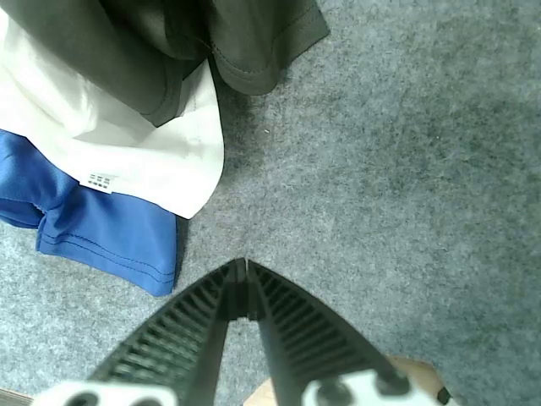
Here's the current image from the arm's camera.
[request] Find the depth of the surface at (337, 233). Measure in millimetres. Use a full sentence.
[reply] Seen from the camera, the surface at (337, 233) lies at a depth of 237 millimetres.
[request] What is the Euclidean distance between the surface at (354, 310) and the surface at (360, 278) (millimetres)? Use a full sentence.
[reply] The vector from the surface at (354, 310) to the surface at (360, 278) has a length of 20 millimetres.
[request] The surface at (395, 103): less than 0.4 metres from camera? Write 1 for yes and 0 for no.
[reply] 1
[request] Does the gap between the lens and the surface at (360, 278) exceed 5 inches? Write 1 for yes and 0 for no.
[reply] 1
